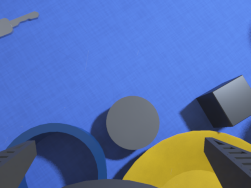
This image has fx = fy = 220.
Input: Which is the shorter reach from the fingertips, the roll of tape at pixel (x=74, y=131) or the key at pixel (x=15, y=23)?
A) the roll of tape
B) the key
Output: A) the roll of tape
Input: Quick one: lateral offset from the jaws to the cap at pixel (x=132, y=122)? Roughly is fine.
Output: 1 centimetre to the right
Input: How far forward of the tool tip is the cap at pixel (x=132, y=122), along the tool axis?
A) 9 centimetres
B) 4 centimetres
C) 19 centimetres
Output: A) 9 centimetres
Input: In 3D, how far are the fingertips from the cube at pixel (x=227, y=103)?
A) 14 centimetres
B) 26 centimetres
Output: A) 14 centimetres
